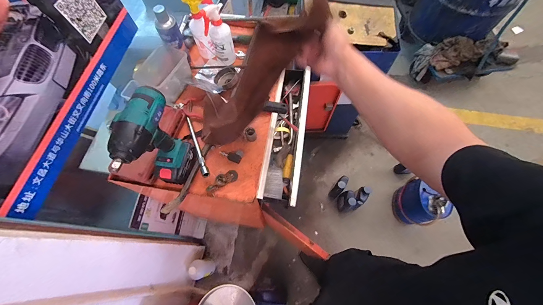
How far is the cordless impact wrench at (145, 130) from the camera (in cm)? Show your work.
Opposite edges: (154, 88), (155, 176)
Physical size across the line of sight ≈ 20.9 cm
Apparent size = sqrt((155 - 154)^2 + (176 - 88)^2) = 88 px
Focal length ≈ 230 px
Depth = focal length * physical size / apparent size = 230 * 20.9 / 88 = 54.6 cm
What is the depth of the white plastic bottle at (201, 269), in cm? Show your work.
Opposite edges: (187, 269), (215, 269)
Physical size across the line of sight ≈ 16.0 cm
Apparent size = 215 - 187 = 28 px
Depth = focal length * physical size / apparent size = 230 * 16.0 / 28 = 131.4 cm
